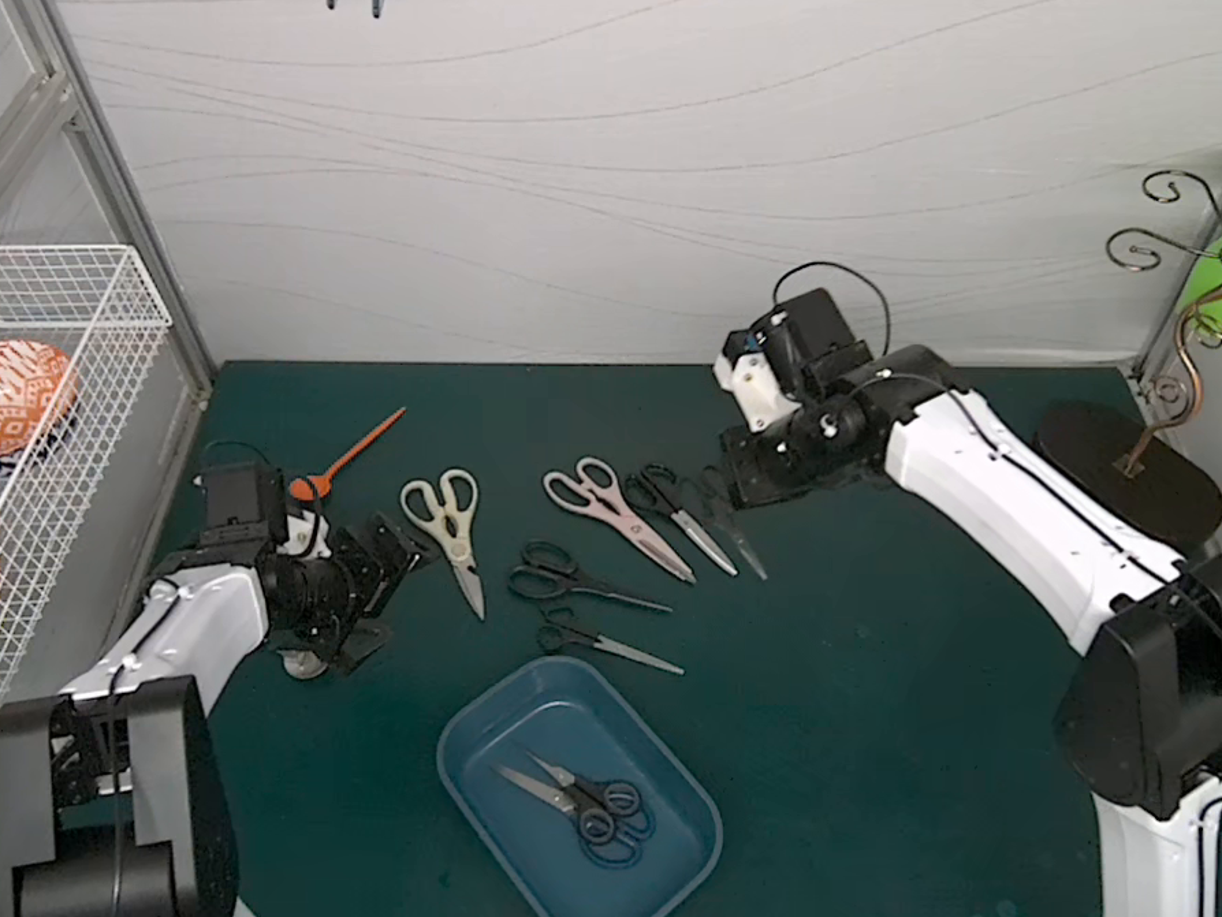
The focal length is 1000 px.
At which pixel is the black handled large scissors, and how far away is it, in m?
(593, 806), 0.873 m
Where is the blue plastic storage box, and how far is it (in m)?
(561, 711), 0.942 m
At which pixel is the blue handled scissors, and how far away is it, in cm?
(629, 839), 86.1 cm
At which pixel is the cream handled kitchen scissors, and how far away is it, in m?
(447, 506), 1.095 m
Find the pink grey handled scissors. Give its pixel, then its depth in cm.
(591, 487), 111.7 cm
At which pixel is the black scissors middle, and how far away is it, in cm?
(546, 573), 104.6 cm
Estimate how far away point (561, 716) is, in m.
0.94
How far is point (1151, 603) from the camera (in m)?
0.54
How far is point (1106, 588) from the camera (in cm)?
53.2
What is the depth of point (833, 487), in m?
0.78
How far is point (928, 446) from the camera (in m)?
0.62
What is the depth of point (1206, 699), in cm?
55.1
